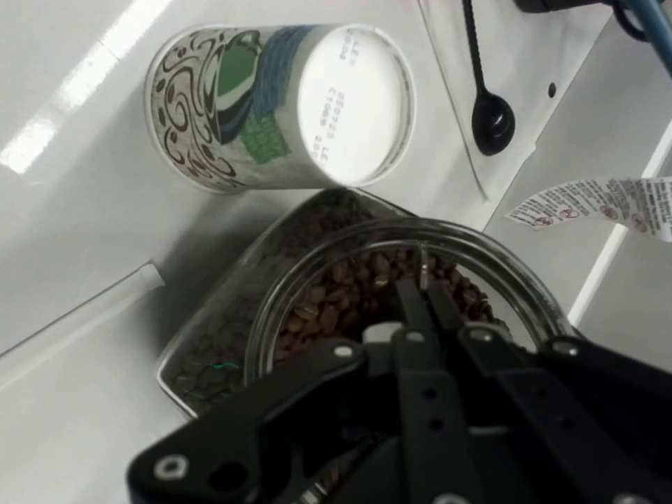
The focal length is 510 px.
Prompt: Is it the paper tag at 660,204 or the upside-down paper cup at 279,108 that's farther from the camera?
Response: the paper tag

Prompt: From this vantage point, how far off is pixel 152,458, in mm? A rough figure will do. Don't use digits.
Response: eighty-seven millimetres

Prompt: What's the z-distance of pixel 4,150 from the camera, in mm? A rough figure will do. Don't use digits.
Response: two hundred twenty-one millimetres

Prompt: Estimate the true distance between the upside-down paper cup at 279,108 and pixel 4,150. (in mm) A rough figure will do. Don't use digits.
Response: one hundred twenty-eight millimetres

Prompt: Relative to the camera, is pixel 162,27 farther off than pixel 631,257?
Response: no

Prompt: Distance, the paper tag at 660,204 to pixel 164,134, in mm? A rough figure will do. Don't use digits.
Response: two hundred fifty-two millimetres

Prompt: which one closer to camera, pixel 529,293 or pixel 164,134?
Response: pixel 529,293

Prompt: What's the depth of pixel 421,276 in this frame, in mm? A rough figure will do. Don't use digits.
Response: two hundred thirty-eight millimetres

